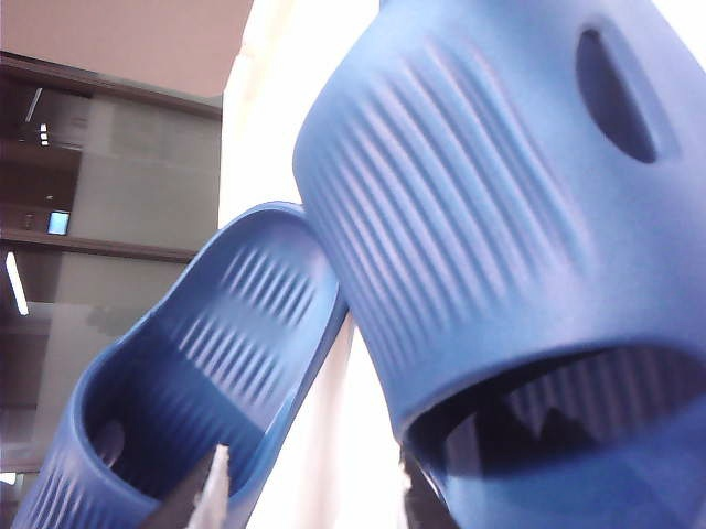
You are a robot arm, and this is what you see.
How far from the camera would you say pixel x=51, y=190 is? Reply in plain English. Looks like 2.448 m.
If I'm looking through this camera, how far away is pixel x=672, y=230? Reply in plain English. Roughly 0.097 m.
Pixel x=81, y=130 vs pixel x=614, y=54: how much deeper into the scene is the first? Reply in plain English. That's about 2.490 m.
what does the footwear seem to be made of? molded foam or soft plastic
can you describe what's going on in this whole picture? two blue slide slippers with ridged surfaces are seen up close on a bright white surface. behind them on the left there are dark-framed glass panels with some lights showing in them. the tips of a gripper poke in at the bottom edge.
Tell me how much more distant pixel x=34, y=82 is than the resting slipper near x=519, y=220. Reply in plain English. The gap is 2.466 m.
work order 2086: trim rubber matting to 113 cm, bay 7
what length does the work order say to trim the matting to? it says to trim the matting to 113 cm.
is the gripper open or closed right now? it looks open, with a gap between its two fingers.
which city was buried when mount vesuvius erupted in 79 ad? pompeii was buried by that eruption, along with nearby herculaneum.
